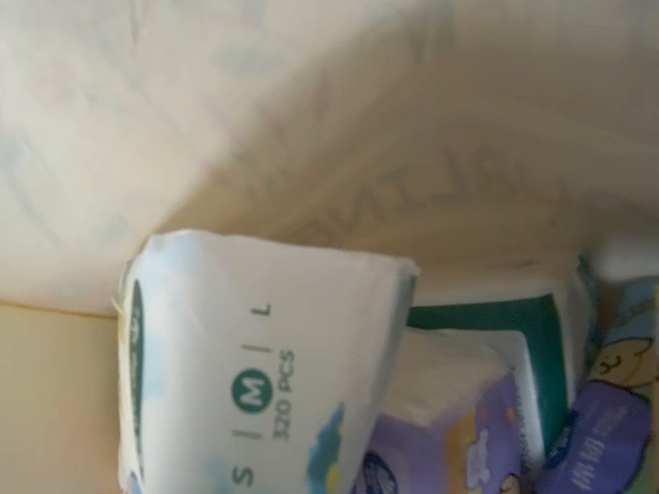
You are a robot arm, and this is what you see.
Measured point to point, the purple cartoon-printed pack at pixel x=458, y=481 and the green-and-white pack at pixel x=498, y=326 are 5 cm apart.
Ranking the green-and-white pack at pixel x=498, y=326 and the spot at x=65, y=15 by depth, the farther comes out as the green-and-white pack at pixel x=498, y=326.
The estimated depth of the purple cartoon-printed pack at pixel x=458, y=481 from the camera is 12 cm.
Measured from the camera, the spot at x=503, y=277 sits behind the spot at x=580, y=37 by 5 cm.
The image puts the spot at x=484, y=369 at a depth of 14 cm.
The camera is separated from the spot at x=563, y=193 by 16 cm.
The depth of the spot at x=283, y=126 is 12 cm.
